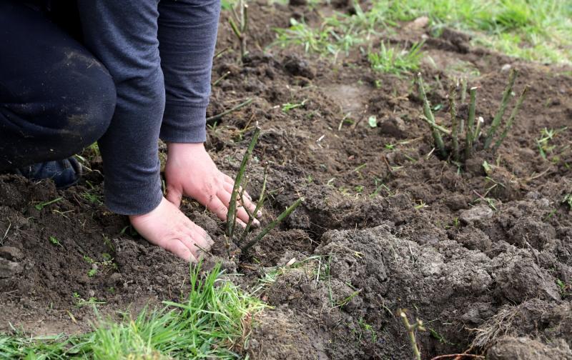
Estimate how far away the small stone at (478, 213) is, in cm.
260.9
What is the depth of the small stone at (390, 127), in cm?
315.2
